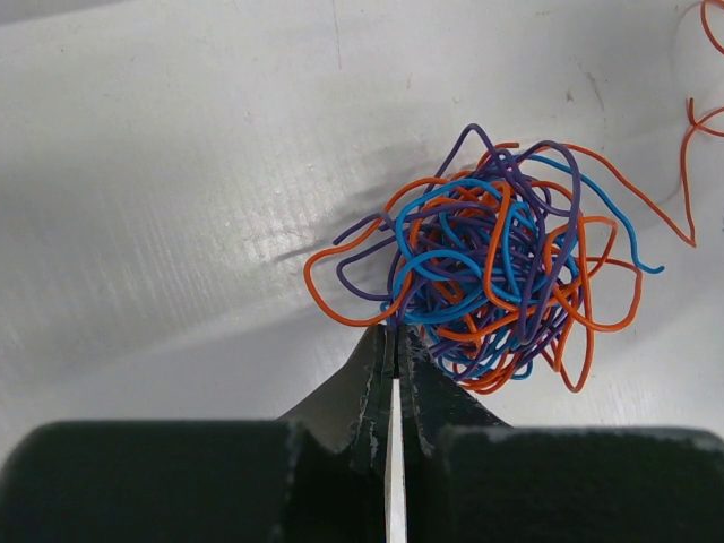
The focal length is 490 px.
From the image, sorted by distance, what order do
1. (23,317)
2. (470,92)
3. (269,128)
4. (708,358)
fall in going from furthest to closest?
(708,358), (470,92), (269,128), (23,317)

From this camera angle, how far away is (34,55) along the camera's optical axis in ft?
0.470

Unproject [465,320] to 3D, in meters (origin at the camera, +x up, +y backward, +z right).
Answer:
(-0.015, -0.147, 0.031)

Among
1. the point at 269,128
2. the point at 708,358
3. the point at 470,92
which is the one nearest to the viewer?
the point at 269,128

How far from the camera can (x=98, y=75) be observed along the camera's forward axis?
0.488 ft

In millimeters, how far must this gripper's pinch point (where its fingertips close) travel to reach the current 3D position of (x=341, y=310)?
35

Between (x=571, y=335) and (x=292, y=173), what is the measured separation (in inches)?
5.62

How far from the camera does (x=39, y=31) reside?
5.64 inches

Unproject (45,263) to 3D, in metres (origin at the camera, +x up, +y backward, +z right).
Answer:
(0.002, -0.147, -0.090)

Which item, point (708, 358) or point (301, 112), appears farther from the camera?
point (708, 358)

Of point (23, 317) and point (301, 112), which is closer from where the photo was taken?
point (23, 317)

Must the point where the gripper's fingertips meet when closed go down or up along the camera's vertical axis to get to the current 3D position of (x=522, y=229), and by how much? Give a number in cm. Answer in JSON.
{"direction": "up", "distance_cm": 3.3}

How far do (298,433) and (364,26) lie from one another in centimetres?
17.1

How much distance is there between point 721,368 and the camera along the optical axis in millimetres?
257

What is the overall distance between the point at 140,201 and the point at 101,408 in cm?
6.4

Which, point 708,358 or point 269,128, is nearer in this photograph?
point 269,128

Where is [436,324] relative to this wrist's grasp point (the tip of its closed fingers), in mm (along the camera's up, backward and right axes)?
(4, -1, 12)

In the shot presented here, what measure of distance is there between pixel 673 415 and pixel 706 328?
5.1cm

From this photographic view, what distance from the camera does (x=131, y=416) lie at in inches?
6.17

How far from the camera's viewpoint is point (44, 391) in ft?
0.487

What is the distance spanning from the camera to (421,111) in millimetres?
185

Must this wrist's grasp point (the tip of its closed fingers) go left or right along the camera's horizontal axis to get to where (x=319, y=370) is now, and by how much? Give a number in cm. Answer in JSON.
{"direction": "left", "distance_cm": 2.6}

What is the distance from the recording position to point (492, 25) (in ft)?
0.635

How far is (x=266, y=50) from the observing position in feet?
0.539

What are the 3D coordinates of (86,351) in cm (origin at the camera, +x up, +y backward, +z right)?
(-2.4, -15.2, -8.1)

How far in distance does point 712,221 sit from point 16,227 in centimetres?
30.2

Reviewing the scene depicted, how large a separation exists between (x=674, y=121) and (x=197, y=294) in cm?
23.6
